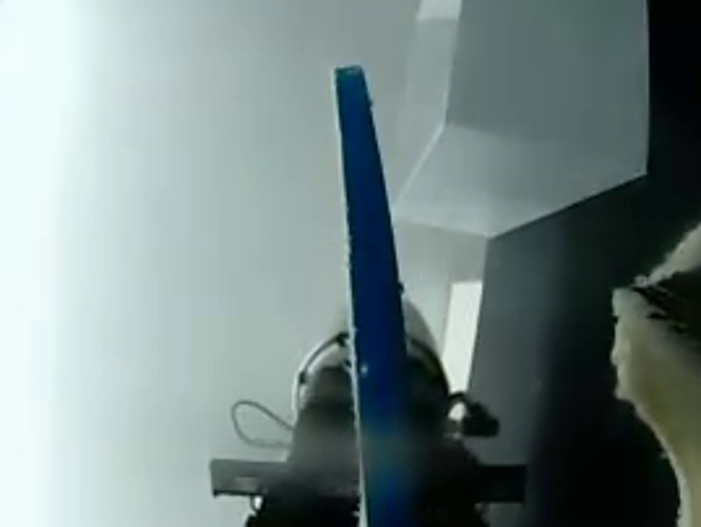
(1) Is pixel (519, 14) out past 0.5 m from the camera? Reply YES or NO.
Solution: NO
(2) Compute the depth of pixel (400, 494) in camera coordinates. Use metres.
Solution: 0.084 m
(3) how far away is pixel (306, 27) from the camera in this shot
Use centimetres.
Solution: 162.5 cm
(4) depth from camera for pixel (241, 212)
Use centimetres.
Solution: 161.2 cm
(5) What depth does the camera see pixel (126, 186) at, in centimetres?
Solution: 160.8 cm
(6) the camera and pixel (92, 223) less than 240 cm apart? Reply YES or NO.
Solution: YES
